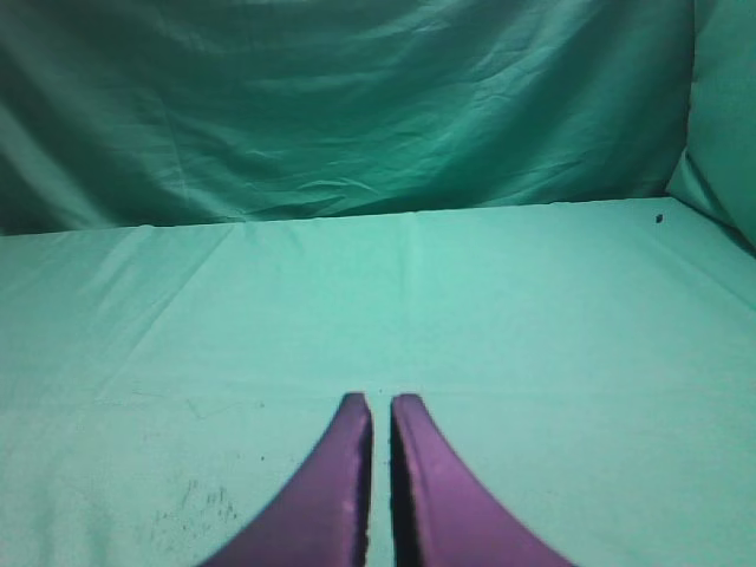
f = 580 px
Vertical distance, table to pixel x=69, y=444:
0.0 in.
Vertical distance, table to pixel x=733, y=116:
4.3 in.
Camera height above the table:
10.3 in.
